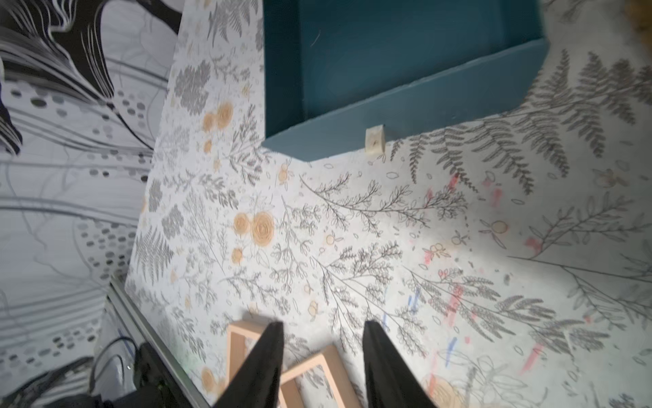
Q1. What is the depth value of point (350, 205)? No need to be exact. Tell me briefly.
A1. In this image, the depth of point (350, 205) is roughly 22 cm.

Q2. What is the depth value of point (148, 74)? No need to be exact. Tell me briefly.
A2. In this image, the depth of point (148, 74) is roughly 49 cm.

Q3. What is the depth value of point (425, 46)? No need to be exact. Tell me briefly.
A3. In this image, the depth of point (425, 46) is roughly 19 cm.

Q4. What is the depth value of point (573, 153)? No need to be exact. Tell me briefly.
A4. In this image, the depth of point (573, 153) is roughly 14 cm.

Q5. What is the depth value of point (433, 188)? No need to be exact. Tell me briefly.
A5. In this image, the depth of point (433, 188) is roughly 18 cm.

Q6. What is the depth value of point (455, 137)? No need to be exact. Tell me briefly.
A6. In this image, the depth of point (455, 137) is roughly 18 cm.

